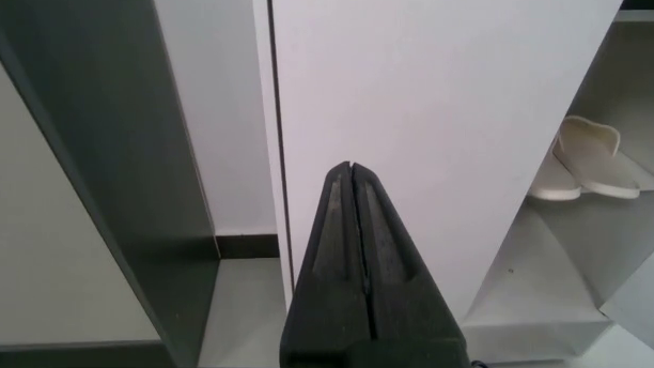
Would you say the surface at [372, 60] or the dark cabinet @ [110, 152] is farther from the camera?
(A) the surface at [372, 60]
(B) the dark cabinet @ [110, 152]
Answer: B
How far is the surface at [648, 102] from where the picture was taken?
(A) 214cm
(B) 45cm
(C) 98cm
Answer: B
Is the surface at [270, 29] more than 40cm from where the picture was taken?
(A) Yes
(B) No
Answer: B
37cm: is the surface at [271, 234] farther than that from the camera?
(A) No
(B) Yes
Answer: B
Which is farther from the spot the photo was taken from, the surface at [254, 328] or the surface at [356, 97]?
(A) the surface at [254, 328]
(B) the surface at [356, 97]
Answer: A
